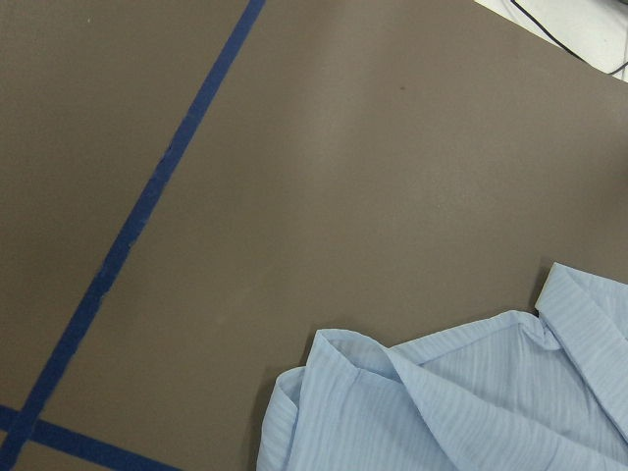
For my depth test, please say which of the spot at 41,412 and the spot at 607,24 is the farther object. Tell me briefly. The more distant is the spot at 607,24.
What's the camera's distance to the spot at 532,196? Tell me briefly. Close to 33.8 centimeters.
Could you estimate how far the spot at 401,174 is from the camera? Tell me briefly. 31.3 centimeters, roughly.
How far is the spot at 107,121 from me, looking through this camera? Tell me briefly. 26.8 centimeters.
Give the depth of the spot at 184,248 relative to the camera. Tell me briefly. Roughly 25.9 centimeters from the viewpoint.
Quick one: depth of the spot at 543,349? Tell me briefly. 30.2 centimeters, roughly.
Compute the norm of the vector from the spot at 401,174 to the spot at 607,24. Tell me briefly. Approximately 48.4 centimeters.
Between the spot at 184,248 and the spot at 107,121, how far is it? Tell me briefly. Just about 8.9 centimeters.
